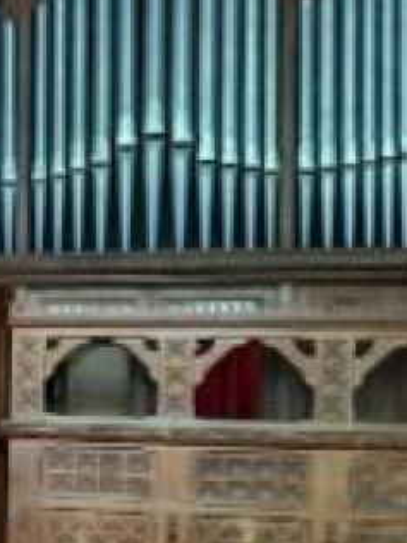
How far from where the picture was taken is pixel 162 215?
5184mm

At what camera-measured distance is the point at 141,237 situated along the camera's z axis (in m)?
5.20

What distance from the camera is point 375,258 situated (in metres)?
4.98

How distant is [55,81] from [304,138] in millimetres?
1163

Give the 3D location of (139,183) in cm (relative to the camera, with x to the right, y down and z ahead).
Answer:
(-28, -38, 521)

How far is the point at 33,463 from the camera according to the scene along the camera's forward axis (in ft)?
15.9

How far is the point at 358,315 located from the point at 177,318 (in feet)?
2.36

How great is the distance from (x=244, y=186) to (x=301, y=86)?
490 mm

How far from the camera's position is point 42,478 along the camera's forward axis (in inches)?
191

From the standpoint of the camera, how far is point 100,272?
205 inches

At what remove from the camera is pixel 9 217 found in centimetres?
541

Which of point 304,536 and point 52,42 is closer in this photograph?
point 304,536

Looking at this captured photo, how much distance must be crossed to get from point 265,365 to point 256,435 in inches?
27.8

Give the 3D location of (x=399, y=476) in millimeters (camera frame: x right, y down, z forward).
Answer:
(770, 805, 4610)

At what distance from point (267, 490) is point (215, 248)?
3.56ft

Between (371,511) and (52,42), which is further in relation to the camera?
(52,42)

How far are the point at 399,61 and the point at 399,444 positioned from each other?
163cm

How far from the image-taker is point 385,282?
16.6 ft

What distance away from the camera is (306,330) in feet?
15.4

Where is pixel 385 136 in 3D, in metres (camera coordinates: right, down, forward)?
(0.76, -0.56, 5.06)
